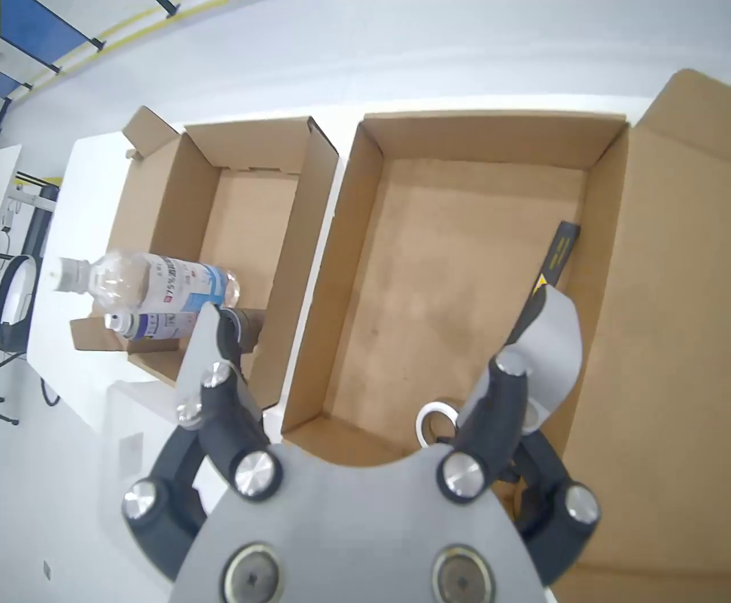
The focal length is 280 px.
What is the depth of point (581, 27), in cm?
100.9
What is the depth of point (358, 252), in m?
0.305
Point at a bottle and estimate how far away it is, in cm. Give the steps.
Position in the image: (145, 283)
Opposite edges: (143, 253), (143, 313)
Apparent span = 313 − 253 = 60 px
True span ≈ 6.0 cm
Distance = focal length × true span ÷ apparent span = 280 × 6.0 ÷ 60 = 28.0 cm
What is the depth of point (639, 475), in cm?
16.2
